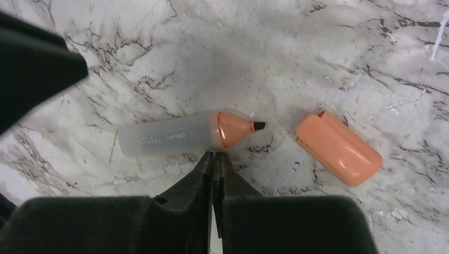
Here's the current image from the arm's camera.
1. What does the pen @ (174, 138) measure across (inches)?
Close to 1 in.
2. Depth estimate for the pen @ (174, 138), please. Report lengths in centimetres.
Maybe 15 cm.
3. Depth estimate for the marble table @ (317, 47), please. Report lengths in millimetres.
122 mm.
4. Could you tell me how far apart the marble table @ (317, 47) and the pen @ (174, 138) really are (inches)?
It's about 4 in.
